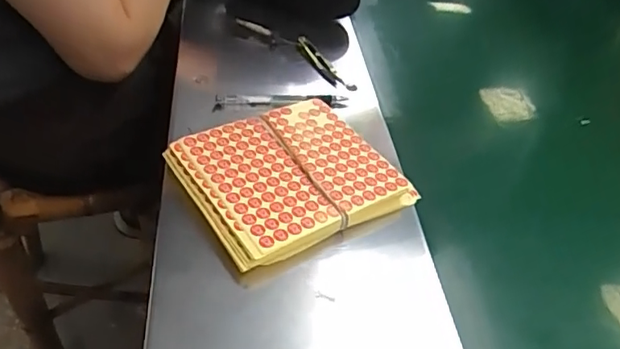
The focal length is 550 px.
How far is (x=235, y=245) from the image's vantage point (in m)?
0.46

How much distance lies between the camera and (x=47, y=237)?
1302 mm

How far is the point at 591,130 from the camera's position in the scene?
1.65 meters

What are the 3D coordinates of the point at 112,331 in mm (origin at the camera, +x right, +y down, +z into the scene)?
(-439, 348, 1231)

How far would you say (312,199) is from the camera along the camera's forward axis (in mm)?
496

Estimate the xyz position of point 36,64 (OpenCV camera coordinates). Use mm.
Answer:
(-309, -125, 619)

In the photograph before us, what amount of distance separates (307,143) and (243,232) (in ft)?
0.43

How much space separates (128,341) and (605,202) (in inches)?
56.23

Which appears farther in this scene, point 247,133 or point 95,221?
point 95,221

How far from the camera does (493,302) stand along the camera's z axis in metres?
2.07

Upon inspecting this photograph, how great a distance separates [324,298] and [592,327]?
1.68m

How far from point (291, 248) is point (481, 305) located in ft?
5.83

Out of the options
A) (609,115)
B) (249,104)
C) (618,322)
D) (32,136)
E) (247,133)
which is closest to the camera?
(247,133)

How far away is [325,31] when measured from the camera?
0.83 m

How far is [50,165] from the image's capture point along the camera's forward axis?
721mm

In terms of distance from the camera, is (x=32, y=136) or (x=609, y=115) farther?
(x=609, y=115)

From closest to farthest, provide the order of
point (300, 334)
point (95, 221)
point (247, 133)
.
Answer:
point (300, 334) → point (247, 133) → point (95, 221)

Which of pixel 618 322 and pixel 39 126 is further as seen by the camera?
pixel 618 322

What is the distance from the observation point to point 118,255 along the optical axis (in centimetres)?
135.9

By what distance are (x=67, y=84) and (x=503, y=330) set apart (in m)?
1.85

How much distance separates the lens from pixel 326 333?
43.4 cm

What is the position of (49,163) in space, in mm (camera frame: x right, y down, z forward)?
(-340, -15, 717)

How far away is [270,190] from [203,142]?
0.282ft
